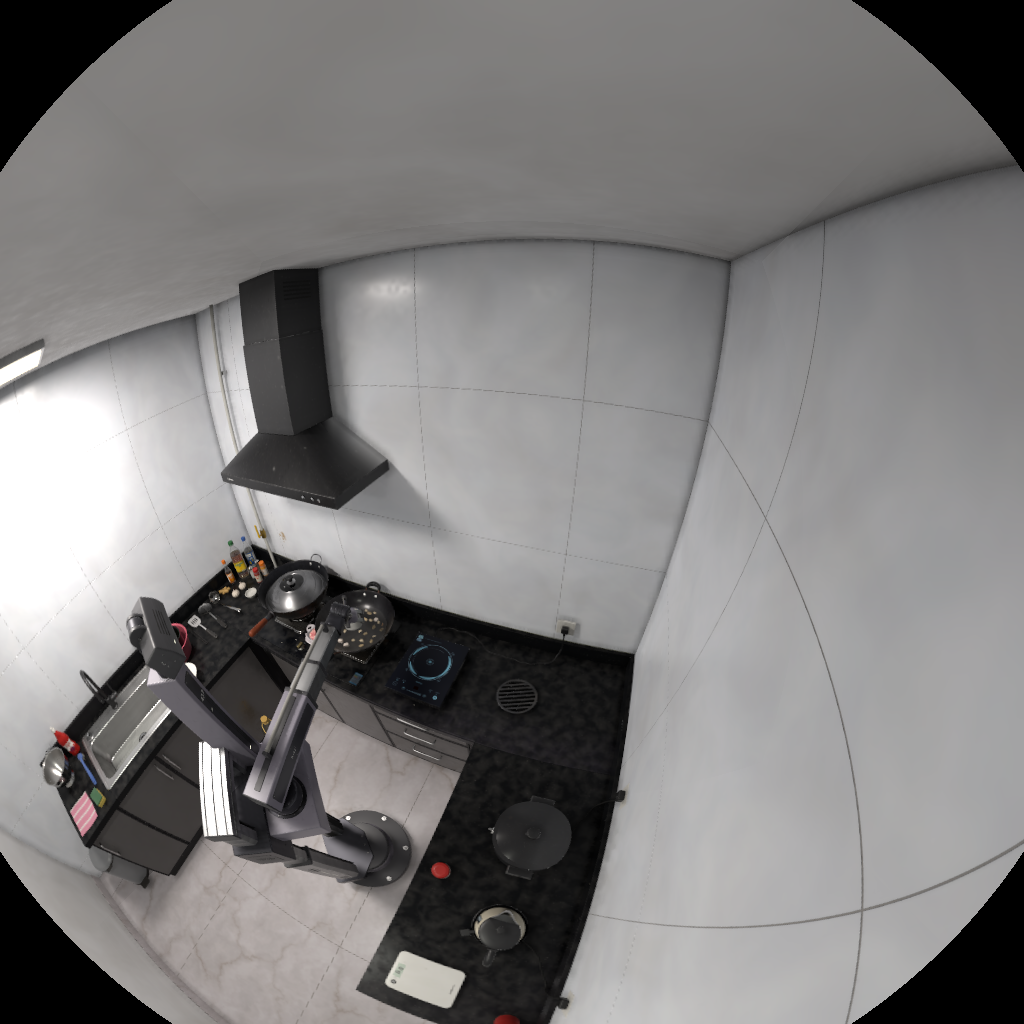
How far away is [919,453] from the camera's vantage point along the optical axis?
0.178m

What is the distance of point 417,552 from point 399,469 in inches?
16.38

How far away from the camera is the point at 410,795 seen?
1.651m

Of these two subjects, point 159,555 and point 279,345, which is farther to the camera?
point 159,555

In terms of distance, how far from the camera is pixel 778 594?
434 millimetres

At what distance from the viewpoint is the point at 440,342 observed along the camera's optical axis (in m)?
1.133

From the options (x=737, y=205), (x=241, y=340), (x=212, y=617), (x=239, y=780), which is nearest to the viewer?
(x=737, y=205)

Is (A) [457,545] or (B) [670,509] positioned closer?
(B) [670,509]

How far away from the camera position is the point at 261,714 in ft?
5.607

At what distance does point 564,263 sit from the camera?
0.899 metres

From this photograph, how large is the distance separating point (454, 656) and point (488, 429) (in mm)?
1040

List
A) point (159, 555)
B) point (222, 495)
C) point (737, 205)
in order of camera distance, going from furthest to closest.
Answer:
point (222, 495), point (159, 555), point (737, 205)

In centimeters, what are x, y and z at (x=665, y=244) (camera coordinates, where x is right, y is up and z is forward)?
(40.6, 70.8, 74.3)

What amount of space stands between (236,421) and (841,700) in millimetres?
2446

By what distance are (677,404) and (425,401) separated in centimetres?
85.1

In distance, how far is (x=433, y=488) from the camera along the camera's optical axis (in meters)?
1.446

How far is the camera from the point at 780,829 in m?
0.219

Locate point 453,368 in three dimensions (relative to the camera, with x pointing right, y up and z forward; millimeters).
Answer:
(-196, 481, 1169)

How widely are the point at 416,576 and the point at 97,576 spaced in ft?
6.068

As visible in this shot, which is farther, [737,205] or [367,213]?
[367,213]

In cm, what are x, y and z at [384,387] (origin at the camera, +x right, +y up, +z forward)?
(-47.8, 46.7, 127.9)

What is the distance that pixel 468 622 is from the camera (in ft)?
5.824

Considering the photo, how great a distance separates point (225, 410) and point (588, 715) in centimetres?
238.8
